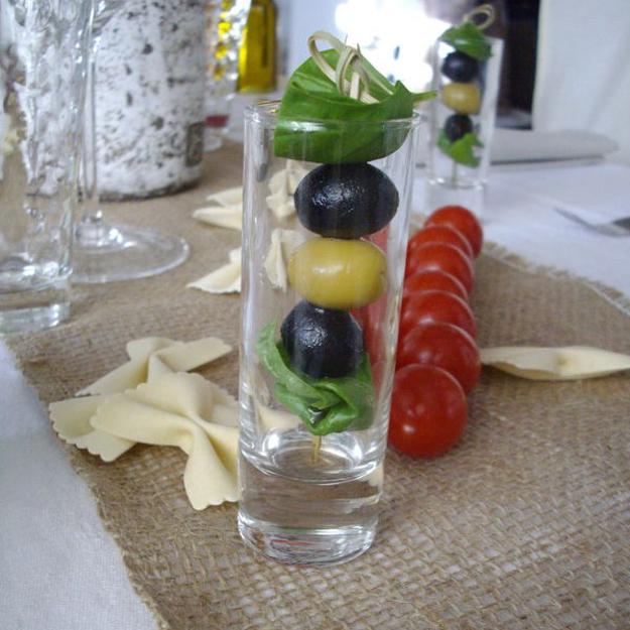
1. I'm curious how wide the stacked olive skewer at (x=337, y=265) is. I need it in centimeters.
around 2.3 cm
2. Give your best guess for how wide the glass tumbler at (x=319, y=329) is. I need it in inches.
around 1.5 in
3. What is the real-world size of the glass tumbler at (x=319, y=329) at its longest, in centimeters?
around 10.6 cm
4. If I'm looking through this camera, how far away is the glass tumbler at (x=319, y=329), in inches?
around 12.2 in
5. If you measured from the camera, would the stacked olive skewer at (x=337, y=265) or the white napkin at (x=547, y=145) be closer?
the stacked olive skewer
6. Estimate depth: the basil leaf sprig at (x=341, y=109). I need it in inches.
around 11.5 in
